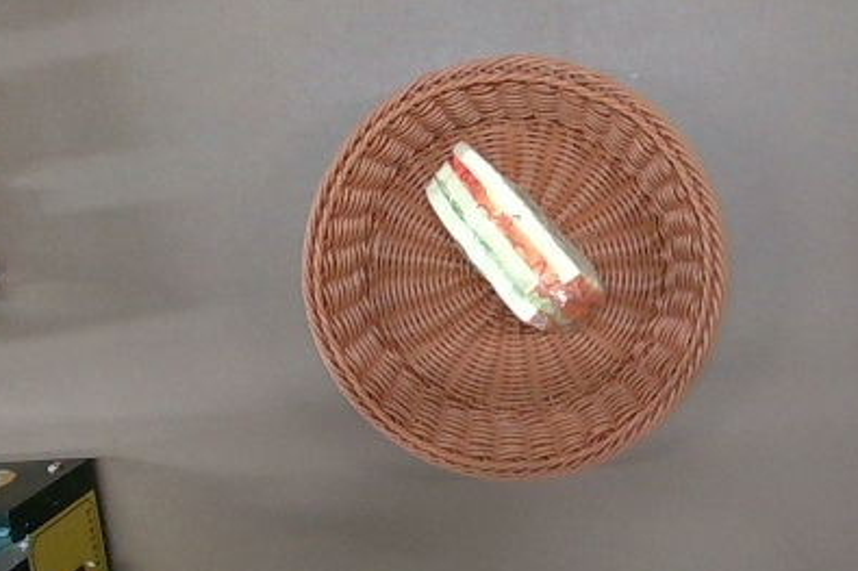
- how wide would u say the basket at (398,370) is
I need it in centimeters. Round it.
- Around 29 cm, I'd say.
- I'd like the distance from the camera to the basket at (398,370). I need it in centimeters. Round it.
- Depth: 63 cm.
